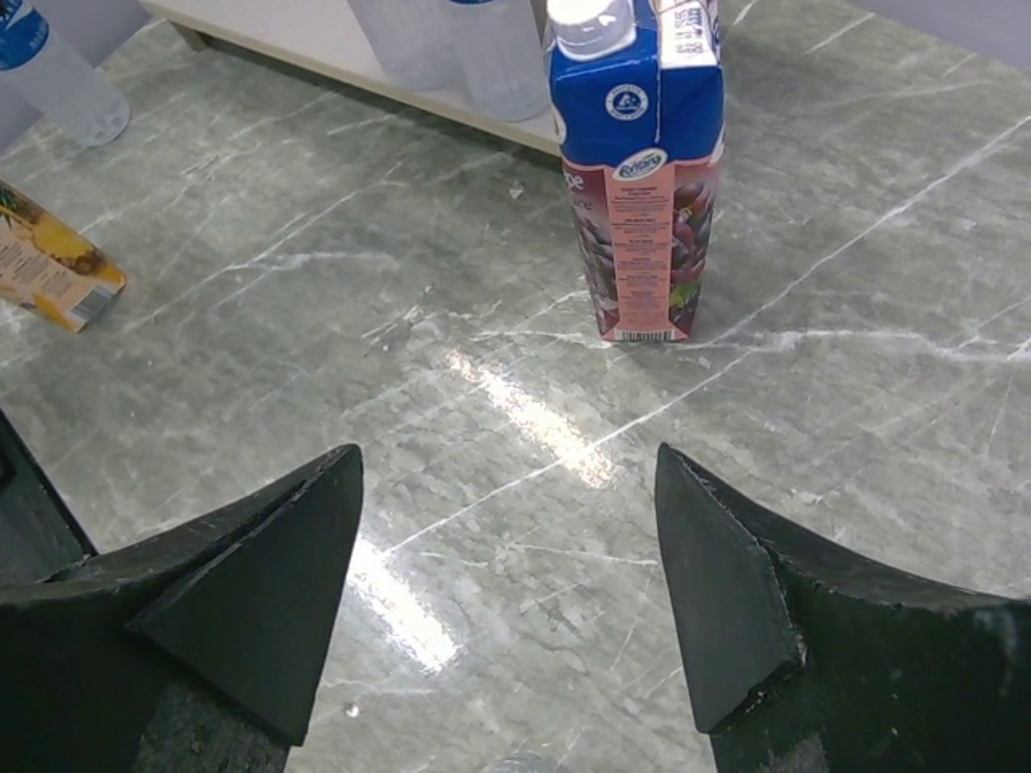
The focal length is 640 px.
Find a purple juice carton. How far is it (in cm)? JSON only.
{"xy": [635, 63], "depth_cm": 22.9}
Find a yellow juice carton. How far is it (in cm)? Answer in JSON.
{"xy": [55, 274], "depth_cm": 50.0}
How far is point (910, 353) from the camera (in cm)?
39.7
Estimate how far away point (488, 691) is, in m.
0.38
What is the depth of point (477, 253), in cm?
48.9
